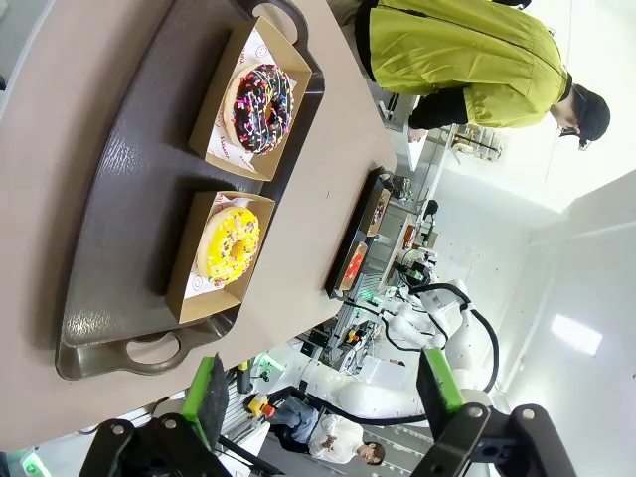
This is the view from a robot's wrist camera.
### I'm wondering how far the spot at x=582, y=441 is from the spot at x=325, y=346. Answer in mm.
2110

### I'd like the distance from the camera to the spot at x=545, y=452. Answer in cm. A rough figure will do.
7

